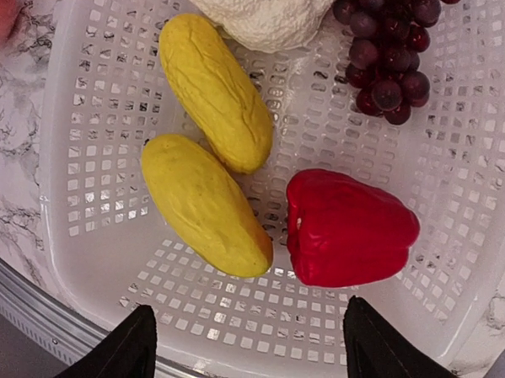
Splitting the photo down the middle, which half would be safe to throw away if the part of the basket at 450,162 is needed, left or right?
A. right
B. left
B. left

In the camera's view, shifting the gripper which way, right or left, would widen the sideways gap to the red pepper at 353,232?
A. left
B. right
A. left

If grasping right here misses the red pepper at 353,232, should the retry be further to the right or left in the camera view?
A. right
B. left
A. right

